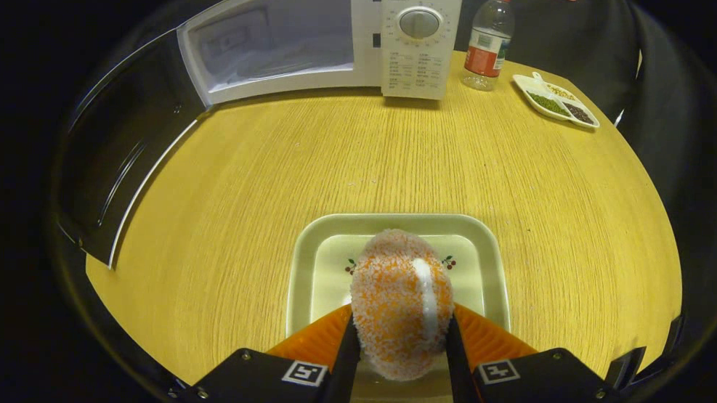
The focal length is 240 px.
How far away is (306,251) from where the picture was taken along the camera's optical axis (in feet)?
0.577

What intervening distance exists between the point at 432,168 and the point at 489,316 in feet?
0.521

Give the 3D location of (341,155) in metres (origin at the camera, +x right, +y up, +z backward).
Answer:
(-0.018, 0.054, -0.238)

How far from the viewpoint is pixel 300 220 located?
19.9 cm

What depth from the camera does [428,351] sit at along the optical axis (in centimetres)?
9.3

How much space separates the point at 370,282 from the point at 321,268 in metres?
0.067

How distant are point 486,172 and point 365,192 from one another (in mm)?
122

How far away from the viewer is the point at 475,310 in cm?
13.8

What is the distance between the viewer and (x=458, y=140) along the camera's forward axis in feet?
0.771

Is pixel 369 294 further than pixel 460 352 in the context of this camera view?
Yes

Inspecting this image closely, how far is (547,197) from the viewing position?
0.180 metres

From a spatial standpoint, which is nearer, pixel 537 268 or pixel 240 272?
pixel 537 268

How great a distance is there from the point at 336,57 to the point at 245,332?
41.3 centimetres

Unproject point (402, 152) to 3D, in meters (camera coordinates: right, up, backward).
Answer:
(0.044, 0.058, -0.232)

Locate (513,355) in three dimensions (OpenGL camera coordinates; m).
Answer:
(0.062, -0.076, -0.062)

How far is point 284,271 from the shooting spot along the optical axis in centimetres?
17.5

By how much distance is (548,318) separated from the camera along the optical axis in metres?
0.117

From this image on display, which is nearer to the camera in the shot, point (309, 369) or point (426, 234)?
point (309, 369)

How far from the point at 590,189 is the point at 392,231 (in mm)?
259

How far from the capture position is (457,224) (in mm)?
169

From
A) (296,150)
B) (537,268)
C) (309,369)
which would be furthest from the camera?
(296,150)

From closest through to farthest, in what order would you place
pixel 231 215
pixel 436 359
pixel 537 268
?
pixel 436 359 → pixel 537 268 → pixel 231 215

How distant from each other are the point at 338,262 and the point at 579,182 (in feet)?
0.935
